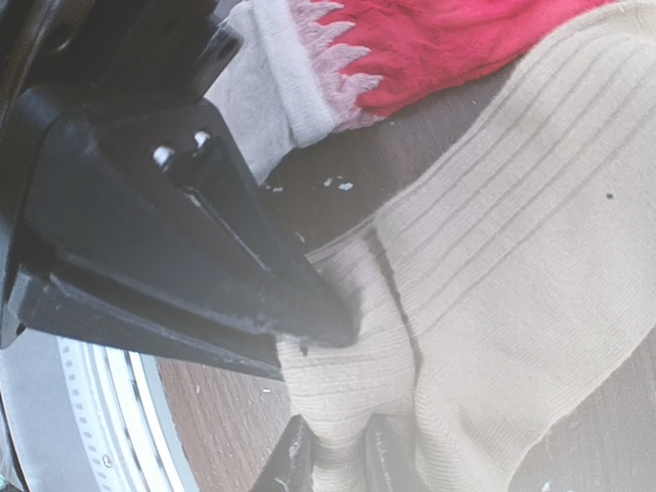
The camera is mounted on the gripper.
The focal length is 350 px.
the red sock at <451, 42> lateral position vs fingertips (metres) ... right 0.036
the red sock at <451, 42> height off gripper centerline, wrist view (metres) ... up 0.108
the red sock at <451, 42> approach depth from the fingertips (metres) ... 0.047
